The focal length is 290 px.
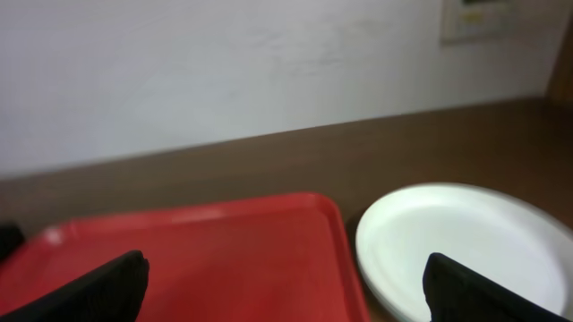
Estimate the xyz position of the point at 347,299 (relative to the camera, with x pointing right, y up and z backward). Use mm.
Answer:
(59, -129, -267)

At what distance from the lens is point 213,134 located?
0.63m

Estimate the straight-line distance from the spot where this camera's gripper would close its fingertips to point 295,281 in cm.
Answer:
21.9

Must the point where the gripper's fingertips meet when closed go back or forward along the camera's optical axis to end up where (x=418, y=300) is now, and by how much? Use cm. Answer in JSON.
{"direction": "forward", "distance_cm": 15.5}

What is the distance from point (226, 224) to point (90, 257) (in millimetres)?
175

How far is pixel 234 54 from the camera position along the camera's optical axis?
1.834 feet

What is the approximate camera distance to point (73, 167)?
2.066ft

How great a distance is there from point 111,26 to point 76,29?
6.3cm

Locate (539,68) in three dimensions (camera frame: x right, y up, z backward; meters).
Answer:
(0.538, 0.193, -0.606)

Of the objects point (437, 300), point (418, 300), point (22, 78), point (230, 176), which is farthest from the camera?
point (22, 78)

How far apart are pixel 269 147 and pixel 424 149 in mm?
284

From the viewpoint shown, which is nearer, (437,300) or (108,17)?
(437,300)

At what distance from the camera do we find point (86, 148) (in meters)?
0.63

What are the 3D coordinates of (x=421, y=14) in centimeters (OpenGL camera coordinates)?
(25.9, 27.4, -54.3)

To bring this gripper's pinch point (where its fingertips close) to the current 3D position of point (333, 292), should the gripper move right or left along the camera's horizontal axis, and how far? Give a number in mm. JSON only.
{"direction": "right", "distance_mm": 48}

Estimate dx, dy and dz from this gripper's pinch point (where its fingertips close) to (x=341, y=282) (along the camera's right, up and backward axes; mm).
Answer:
(57, -86, -191)

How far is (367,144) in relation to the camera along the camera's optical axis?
53.4 centimetres

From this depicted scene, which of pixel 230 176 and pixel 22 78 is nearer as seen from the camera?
pixel 230 176

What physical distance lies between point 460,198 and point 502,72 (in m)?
0.44

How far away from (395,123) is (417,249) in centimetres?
35.3

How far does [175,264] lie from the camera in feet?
1.10

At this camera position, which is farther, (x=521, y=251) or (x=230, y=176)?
(x=230, y=176)

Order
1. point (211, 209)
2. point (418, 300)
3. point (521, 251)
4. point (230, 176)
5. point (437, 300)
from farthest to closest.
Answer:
1. point (230, 176)
2. point (211, 209)
3. point (521, 251)
4. point (418, 300)
5. point (437, 300)

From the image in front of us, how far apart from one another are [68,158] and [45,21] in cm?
27.9

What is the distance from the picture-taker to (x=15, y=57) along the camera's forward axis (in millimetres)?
540

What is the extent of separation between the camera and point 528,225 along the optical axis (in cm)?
28.8

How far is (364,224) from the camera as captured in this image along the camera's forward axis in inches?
12.32
